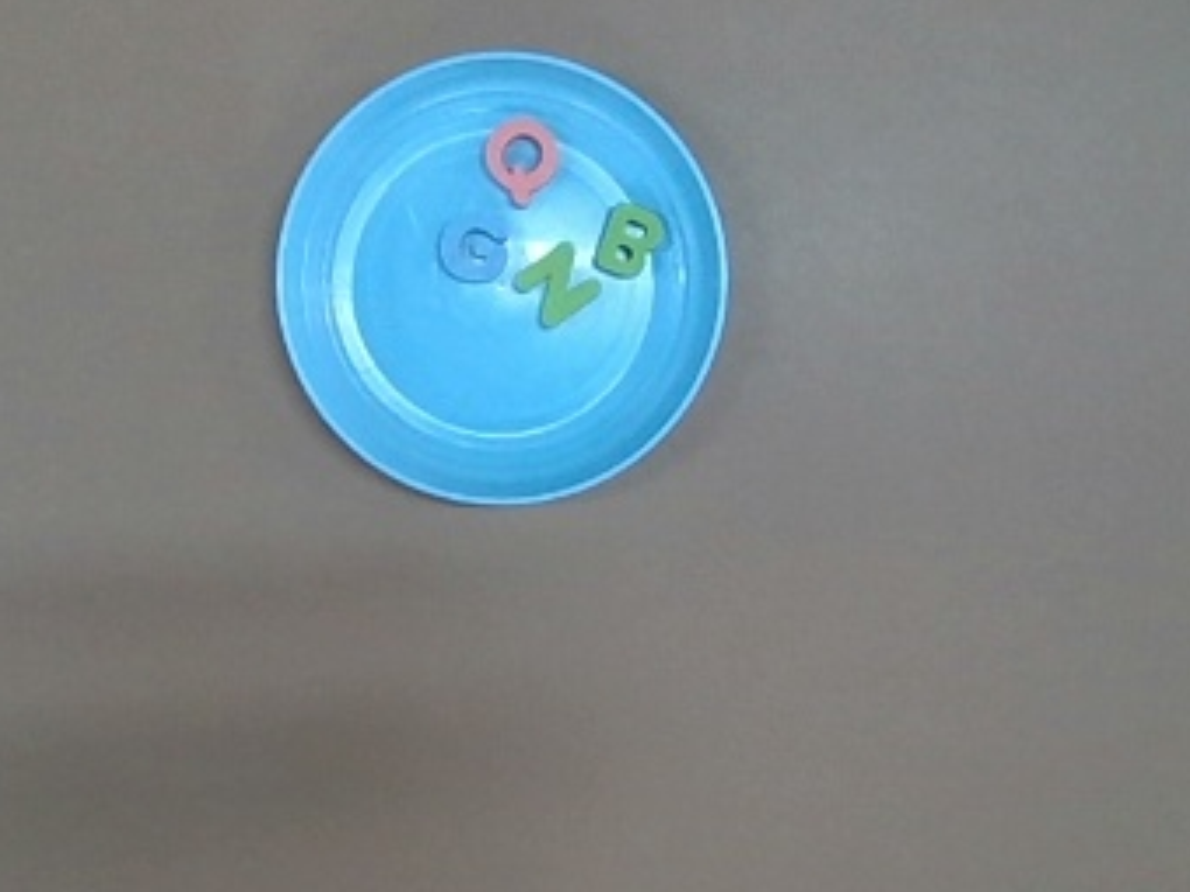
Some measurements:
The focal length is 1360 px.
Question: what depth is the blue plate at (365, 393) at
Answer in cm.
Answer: 61.2 centimetres

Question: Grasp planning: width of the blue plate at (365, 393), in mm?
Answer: 200 millimetres

